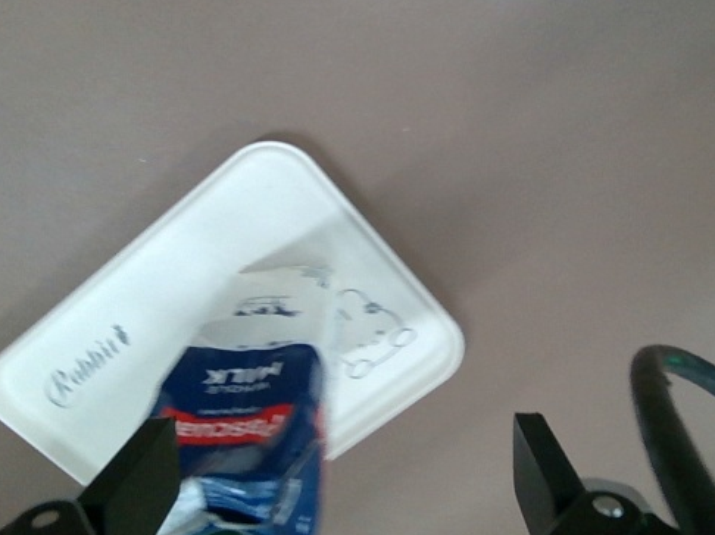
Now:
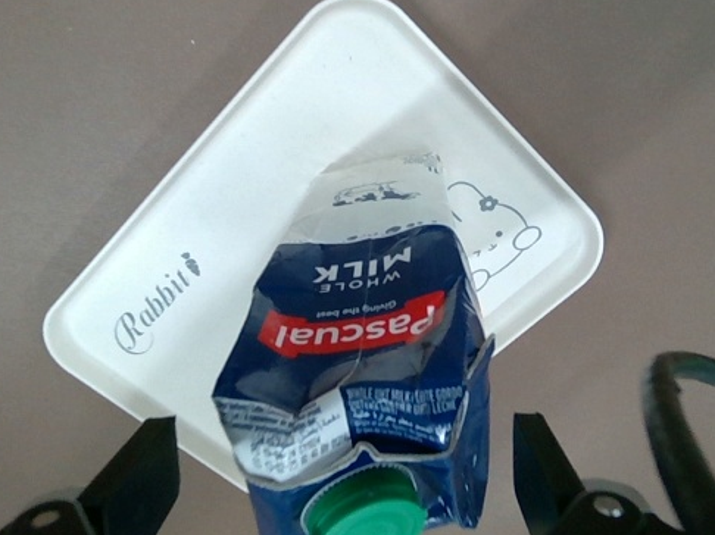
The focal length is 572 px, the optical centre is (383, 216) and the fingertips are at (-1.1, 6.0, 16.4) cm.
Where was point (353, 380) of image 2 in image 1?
[212, 469]
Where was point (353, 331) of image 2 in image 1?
[223, 429]
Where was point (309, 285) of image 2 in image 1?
[200, 385]
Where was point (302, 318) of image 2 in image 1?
[188, 413]
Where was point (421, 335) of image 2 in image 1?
[268, 438]
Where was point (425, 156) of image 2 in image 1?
[321, 269]
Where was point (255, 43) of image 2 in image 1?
[193, 167]
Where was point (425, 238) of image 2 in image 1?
[294, 355]
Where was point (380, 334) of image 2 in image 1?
[241, 433]
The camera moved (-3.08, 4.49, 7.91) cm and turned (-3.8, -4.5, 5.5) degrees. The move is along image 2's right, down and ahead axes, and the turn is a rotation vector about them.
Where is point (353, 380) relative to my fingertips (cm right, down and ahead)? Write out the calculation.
Match in image 1: (212, 469)
Lens distortion: small
Without the rotation = (212, 469) rotated by (3.8, 4.5, -5.5) degrees = (286, 433)
Disparity in x = 286 - 353 = -67 px
Pixels from centre = 286 - 383 = -97 px
Depth = (focal length · move right - pixels from centre · move ahead) / disparity = (572 · (-3.08) - (-97) · 7.91) / (-67) = (-1761.76 - (-767.27)) / (-67) = -994.49 / (-67) = 14.8 cm
Right of the camera = (x - centre x) · depth / focal length = (353 - 383) · 14.8 / 572 = -0.8 cm
Down from the camera = (y - centre y) · depth / focal length = (380 - 216) · 14.8 / 572 = 4.2 cm
Offset = (right, down, depth) - fingertips = (-0.8, 4.2, 14.8) - (-1.1, 6.0, 16.4) = (0.3, -1.8, -1.6) cm
Between the fingers? no
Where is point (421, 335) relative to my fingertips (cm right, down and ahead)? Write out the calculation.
Match in image 1: (268, 438)
Lens distortion: small
Without the rotation = (268, 438) rotated by (3.8, 4.5, -5.5) degrees = (335, 401)
Disparity in x = 335 - 421 = -86 px
Pixels from centre = 335 - 383 = -48 px
Depth = (focal length · move right - pixels from centre · move ahead) / disparity = (572 · (-3.08) - (-48) · 7.91) / (-86) = (-1761.76 - (-379.68)) / (-86) = -1382.08 / (-86) = 16.1 cm
Right of the camera = (x - centre x) · depth / focal length = (421 - 383) · 16.1 / 572 = 1.1 cm
Down from the camera = (y - centre y) · depth / focal length = (335 - 216) · 16.1 / 572 = 3.3 cm
Offset = (right, down, depth) - fingertips = (1.1, 3.3, 16.1) - (-1.1, 6.0, 16.4) = (2.2, -2.7, -0.3) cm
Between the fingers? no
